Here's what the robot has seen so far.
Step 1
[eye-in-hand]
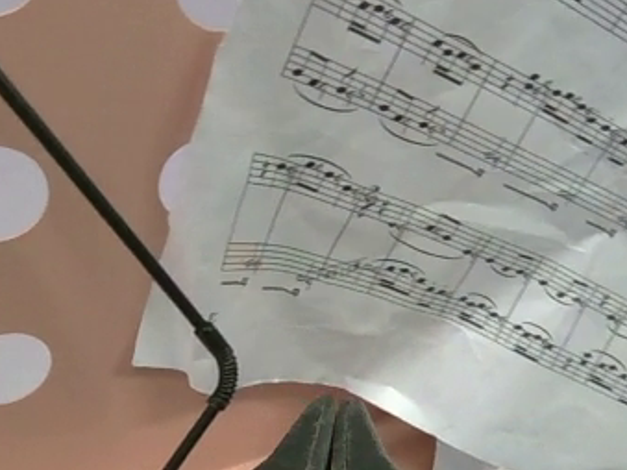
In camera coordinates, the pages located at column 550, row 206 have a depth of 7.5 inches.
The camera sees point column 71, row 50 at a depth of 5.5 inches.
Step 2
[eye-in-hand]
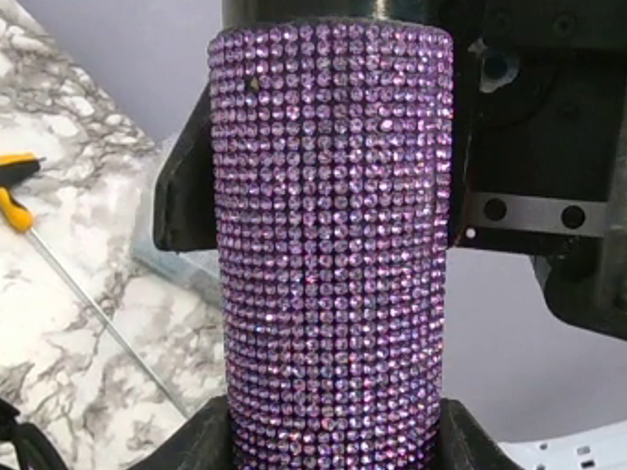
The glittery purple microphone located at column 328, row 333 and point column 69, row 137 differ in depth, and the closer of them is the glittery purple microphone located at column 328, row 333.
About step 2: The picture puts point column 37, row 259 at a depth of 20.4 inches.
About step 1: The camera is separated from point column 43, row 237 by 6.0 inches.
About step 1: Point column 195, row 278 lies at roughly 7.0 inches from the camera.
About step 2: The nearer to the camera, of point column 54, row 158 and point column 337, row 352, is point column 337, row 352.
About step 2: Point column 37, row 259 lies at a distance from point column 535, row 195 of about 16.2 inches.
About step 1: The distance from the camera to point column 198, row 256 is 6.9 inches.
